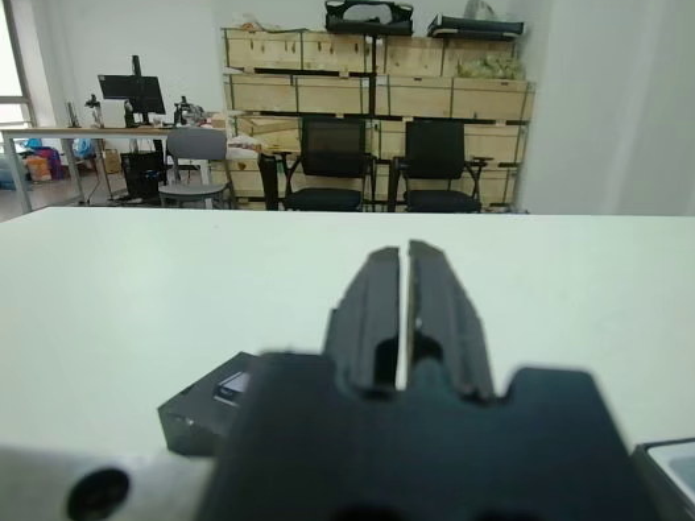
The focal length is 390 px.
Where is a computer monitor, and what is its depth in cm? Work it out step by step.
Pixel: (141, 89)
Opposite edges: (103, 92), (161, 95)
Size in pixels = sqrt((161 - 103)^2 + (95 - 92)^2) = 58 px
Physical size: about 41.9 cm
Distance = focal length * physical size / size in pixels = 390 * 41.9 / 58 = 281.7 cm
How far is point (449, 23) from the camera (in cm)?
262.6
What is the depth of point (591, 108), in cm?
243.0
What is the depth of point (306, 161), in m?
2.64
